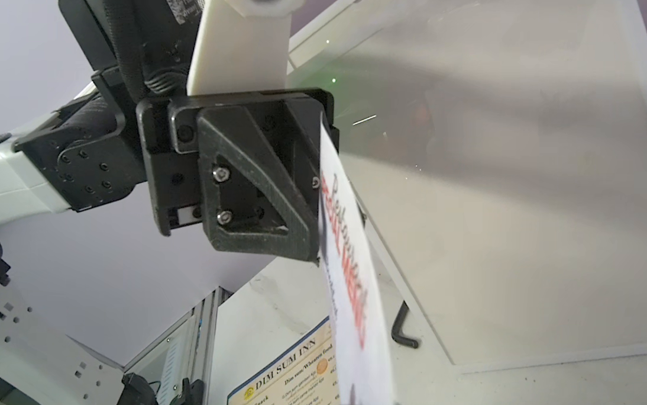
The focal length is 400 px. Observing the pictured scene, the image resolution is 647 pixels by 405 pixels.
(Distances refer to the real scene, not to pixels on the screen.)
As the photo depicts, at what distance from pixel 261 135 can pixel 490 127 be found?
0.554 ft

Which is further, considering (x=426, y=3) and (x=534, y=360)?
(x=534, y=360)

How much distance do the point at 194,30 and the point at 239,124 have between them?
0.100 meters

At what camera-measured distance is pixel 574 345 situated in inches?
12.40

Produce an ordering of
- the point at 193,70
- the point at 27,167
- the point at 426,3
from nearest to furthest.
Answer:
the point at 193,70 → the point at 426,3 → the point at 27,167

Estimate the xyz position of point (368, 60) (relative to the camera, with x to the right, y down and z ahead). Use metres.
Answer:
(0.034, -0.095, 0.282)

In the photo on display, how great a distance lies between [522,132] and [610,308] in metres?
0.150

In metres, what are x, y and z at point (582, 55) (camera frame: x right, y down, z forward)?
(0.154, -0.081, 0.221)

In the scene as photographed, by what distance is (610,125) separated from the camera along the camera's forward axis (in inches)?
9.09

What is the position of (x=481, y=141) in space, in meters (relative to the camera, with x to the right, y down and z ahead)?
(0.113, -0.040, 0.273)

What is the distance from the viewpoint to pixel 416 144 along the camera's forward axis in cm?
29.5

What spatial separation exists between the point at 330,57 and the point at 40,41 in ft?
1.809

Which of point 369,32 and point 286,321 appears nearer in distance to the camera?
point 369,32

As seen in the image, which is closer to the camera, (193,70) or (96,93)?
(193,70)

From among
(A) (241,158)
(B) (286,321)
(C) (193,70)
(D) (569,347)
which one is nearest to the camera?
(A) (241,158)

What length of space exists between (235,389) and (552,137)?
54.7 cm

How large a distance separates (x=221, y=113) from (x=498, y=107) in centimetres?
18.1

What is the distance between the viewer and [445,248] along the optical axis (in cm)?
32.7

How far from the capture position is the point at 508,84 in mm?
247

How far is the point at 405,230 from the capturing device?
33.5 centimetres

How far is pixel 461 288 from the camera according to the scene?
0.338 metres

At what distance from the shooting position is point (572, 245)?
27.7 centimetres

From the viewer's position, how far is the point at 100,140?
0.270 meters
